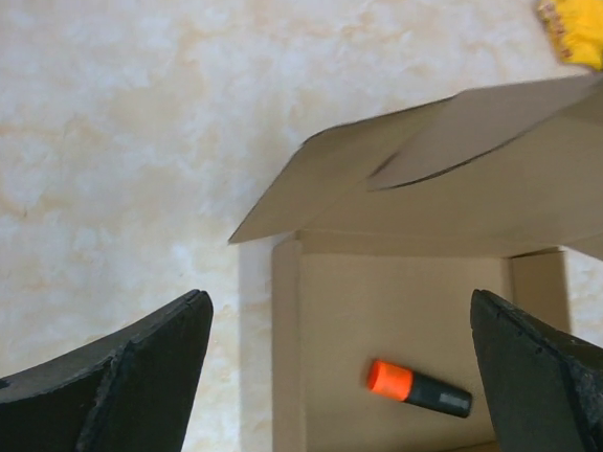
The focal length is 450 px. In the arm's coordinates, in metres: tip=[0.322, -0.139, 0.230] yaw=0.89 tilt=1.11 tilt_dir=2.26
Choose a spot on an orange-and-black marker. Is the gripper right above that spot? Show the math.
Orange-and-black marker: at (401, 384)
Spot straight below the gripper: (232, 320)
Offset right in the image ≈ 0.139 m
Offset up in the image ≈ -0.051 m
Image right, in the arm's axes = (cos(yaw), sin(yaw)) = (cos(0.89), sin(0.89)) = (0.629, 0.777)
Image up, in the arm's axes = (-sin(yaw), cos(yaw)) = (-0.777, 0.629)
Move = offset right · image right + offset up · image up = 0.139 · (0.629, 0.777) + (-0.051) · (-0.777, 0.629) = (0.127, 0.076) m
Target = tip + move = (0.322, -0.139) + (0.127, 0.076) = (0.449, -0.063) m
Length of the move = √(0.127² + 0.076²) = 0.148 m
Lined up (within 0.02 m)? 0.148 ≥ 0.02, so no
